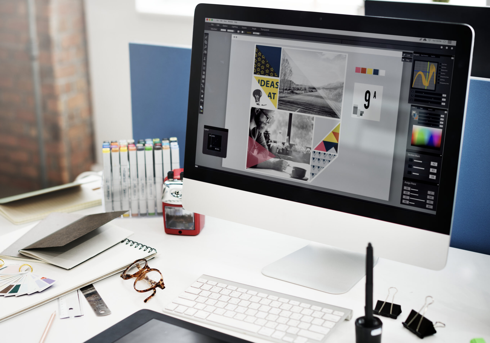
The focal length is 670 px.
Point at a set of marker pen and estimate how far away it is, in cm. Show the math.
Position in the image: (136, 174)
Endpoints: (113, 210), (159, 139)
Span in pixels = sqrt((159 - 113)^2 + (210 - 139)^2) = 85 px
True span: about 17.3 cm
Distance = focal length * true span / span in pixels = 670 * 17.3 / 85 = 136.4 cm
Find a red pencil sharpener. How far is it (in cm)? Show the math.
Position in the image: (176, 208)
Endpoints: (168, 171), (186, 235)
Span in pixels = sqrt((186 - 168)^2 + (235 - 171)^2) = 66 px
True span: about 12.5 cm
Distance = focal length * true span / span in pixels = 670 * 12.5 / 66 = 126.9 cm
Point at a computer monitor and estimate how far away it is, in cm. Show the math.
Position in the image: (328, 134)
Endpoints: (191, 67), (453, 195)
Span in pixels = sqrt((453 - 191)^2 + (195 - 67)^2) = 292 px
True span: about 47.2 cm
Distance = focal length * true span / span in pixels = 670 * 47.2 / 292 = 108.3 cm
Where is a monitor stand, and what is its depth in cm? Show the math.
Position in the image: (321, 268)
Endpoints: (263, 268), (375, 265)
Span in pixels = sqrt((375 - 263)^2 + (268 - 265)^2) = 112 px
True span: about 19.2 cm
Distance = focal length * true span / span in pixels = 670 * 19.2 / 112 = 114.9 cm
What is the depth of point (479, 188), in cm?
121.5
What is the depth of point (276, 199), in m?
1.133
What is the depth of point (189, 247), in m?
1.228
